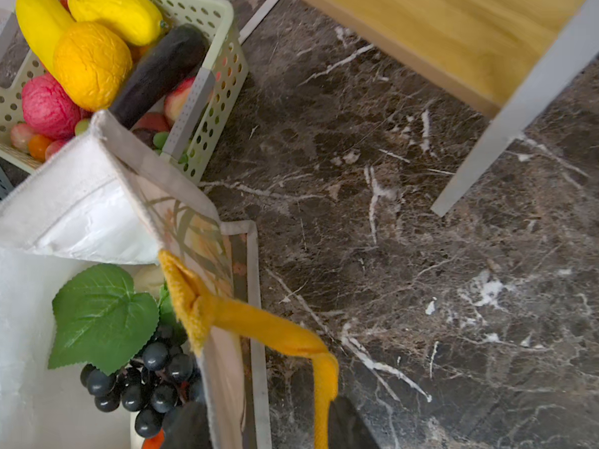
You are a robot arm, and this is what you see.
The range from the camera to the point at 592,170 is 11.7 in.
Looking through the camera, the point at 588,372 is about 10.6 in away.
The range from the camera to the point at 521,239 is 11.6 in.
